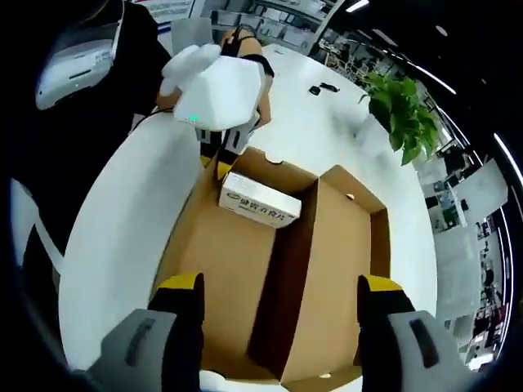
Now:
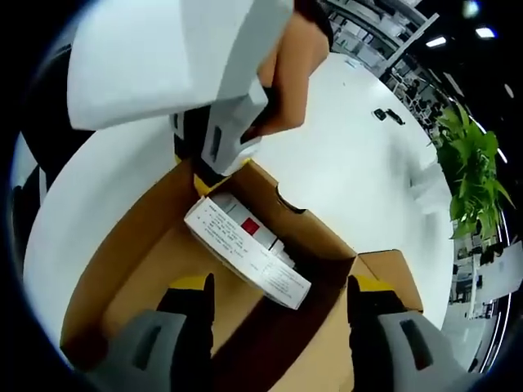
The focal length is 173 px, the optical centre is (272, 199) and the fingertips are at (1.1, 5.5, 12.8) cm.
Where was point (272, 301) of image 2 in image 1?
[283, 227]
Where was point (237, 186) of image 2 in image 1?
[241, 164]
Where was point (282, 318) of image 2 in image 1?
[293, 231]
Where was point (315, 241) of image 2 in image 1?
[293, 178]
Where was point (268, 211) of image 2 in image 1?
[262, 171]
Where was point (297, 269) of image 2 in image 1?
[289, 195]
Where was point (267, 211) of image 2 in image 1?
[262, 172]
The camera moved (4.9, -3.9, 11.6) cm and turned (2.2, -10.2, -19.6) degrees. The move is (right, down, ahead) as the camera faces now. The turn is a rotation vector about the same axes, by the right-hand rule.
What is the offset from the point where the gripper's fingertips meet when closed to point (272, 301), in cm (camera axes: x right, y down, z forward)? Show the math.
Match in image 1: (283, 227)
Lens distortion: too large to triangulate
Estimated depth: about 16.8 cm
Right of the camera: about 0.0 cm
Down from the camera: about 11.4 cm
Offset = (right, down, depth) - fingertips = (0.0, 11.4, 16.8) - (1.1, 5.5, 12.8) = (-1.1, 5.9, 4.0) cm
Would the fingertips close on that exact spot? no
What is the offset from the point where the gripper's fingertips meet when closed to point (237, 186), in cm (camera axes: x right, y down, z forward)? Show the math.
Match in image 1: (241, 164)
Lens distortion: small
Without the rotation = (241, 164) rotated by (-2.2, 10.2, 19.6) degrees = (284, 168)
Shift in x = 284 - 237 = 47 px
Pixels from centre = 284 - 272 = 12 px
Depth = (focal length * move right - pixels from centre * move ahead) / shift = (173 * 4.9 - 12 * 11.6) / 47 = (847.7 - 139.2) / 47 = 708.5 / 47 = 15.1 cm
Right of the camera = (x - centre x) * depth / focal length = (237 - 272) * 15.1 / 173 = -3.1 cm
Down from the camera = (y - centre y) * depth / focal length = (186 - 199) * 15.1 / 173 = -1.1 cm
Offset = (right, down, depth) - fingertips = (-3.1, -1.1, 15.1) - (1.1, 5.5, 12.8) = (-4.2, -6.6, 2.3) cm
Would the fingertips close on that exact spot? no
